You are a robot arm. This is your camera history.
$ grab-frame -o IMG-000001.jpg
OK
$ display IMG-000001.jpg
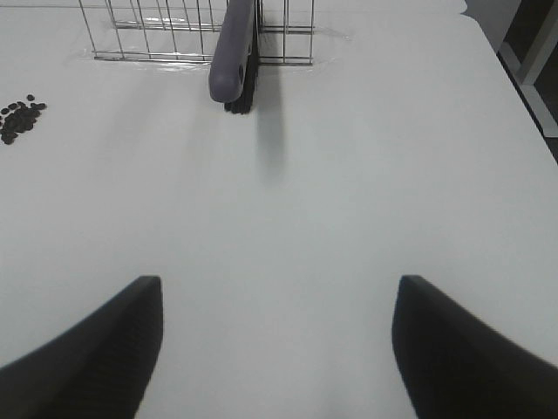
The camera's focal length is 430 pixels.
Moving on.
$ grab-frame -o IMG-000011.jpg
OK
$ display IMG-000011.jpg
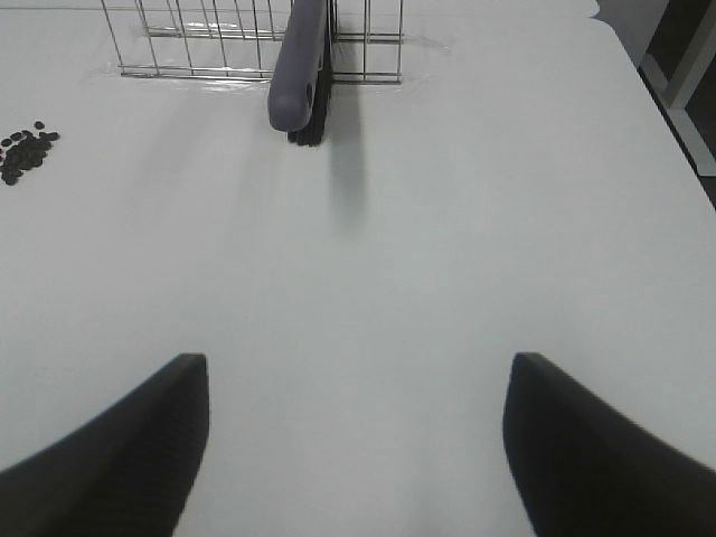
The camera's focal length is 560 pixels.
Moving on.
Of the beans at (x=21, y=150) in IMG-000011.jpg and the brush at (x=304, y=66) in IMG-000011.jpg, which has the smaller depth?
The brush
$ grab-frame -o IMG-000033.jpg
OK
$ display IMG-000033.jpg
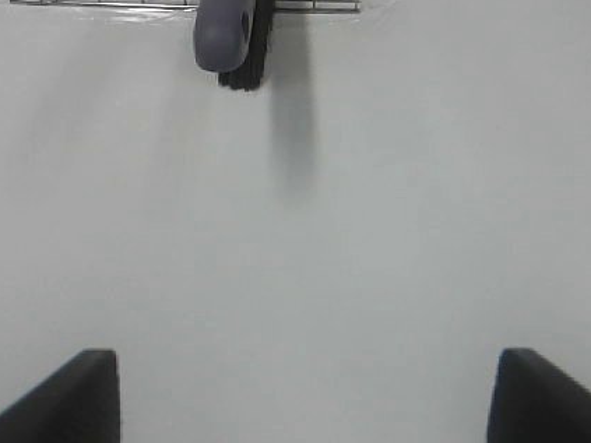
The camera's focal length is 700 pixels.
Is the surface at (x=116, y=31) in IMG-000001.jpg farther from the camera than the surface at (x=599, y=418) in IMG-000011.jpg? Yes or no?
Yes
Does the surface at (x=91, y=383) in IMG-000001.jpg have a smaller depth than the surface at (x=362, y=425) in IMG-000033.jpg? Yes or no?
Yes
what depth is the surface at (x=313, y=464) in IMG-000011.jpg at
13.5 in
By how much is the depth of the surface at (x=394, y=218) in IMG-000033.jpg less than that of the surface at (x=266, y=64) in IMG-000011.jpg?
6.7 in
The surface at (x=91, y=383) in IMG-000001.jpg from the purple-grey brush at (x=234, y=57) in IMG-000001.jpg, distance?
13.2 in
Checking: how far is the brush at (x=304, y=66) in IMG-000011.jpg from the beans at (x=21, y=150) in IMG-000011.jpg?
12.1 in
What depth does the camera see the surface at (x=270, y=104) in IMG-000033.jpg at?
20.6 in
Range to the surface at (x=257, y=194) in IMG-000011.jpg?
19.3 in
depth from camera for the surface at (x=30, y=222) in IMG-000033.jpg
17.7 in
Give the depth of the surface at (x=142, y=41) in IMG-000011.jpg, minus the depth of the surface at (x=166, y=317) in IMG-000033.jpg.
9.5 in
